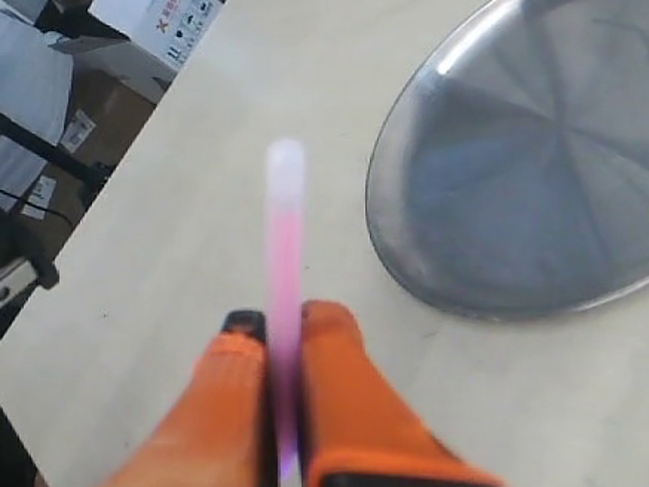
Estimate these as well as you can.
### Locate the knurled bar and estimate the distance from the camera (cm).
no knurled bar in view

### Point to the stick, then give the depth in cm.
(x=285, y=247), 10 centimetres

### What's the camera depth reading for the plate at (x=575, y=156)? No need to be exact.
roughly 42 centimetres

